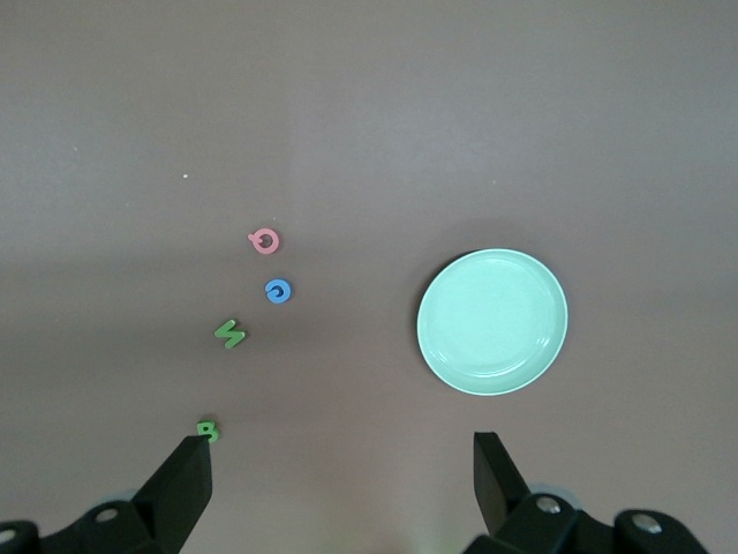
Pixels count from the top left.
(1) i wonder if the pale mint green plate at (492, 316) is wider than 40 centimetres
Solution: nope
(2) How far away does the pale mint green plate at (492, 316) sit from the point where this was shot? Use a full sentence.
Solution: Seen from the camera, the pale mint green plate at (492, 316) lies at a depth of 598 millimetres.
